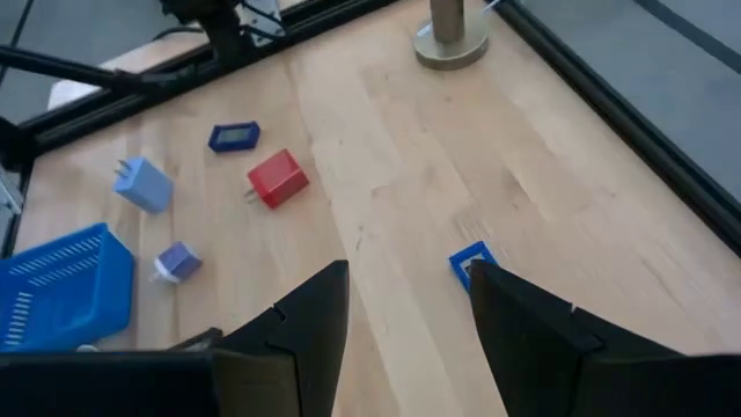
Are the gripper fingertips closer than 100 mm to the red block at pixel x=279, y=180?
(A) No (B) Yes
(A)
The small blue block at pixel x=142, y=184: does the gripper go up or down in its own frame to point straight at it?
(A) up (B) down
(B)
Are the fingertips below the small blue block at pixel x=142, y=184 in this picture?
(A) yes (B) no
(A)
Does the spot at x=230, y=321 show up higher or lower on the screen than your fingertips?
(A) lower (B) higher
(A)
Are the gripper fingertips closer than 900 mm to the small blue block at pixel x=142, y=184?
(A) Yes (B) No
(A)
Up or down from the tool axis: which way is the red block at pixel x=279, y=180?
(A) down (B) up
(A)
